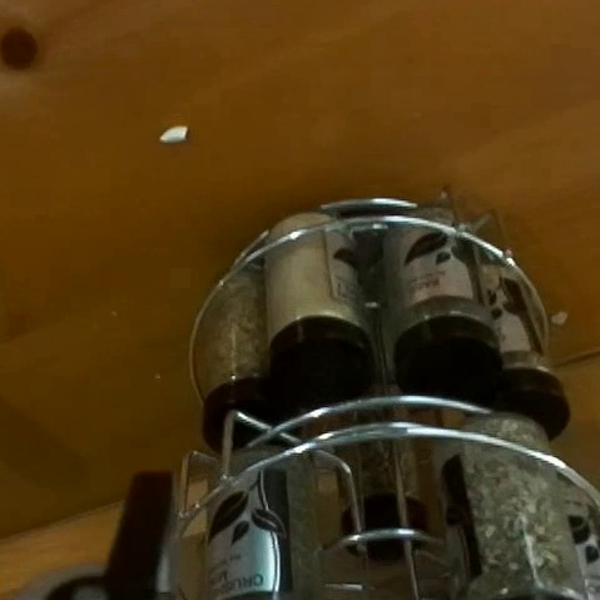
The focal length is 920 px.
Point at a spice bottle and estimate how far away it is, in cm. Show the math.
Location: (320, 338)
Edge pixels: (267, 326), (367, 316)
Apparent size = √((367 - 267)² + (326 - 316)²) = 100 px
Real size ≈ 4.2 cm
Depth = focal length · real size / apparent size = 920 · 4.2 / 100 = 38.6 cm
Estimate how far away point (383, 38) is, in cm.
38.9
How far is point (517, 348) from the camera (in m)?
0.412
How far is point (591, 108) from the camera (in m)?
0.411
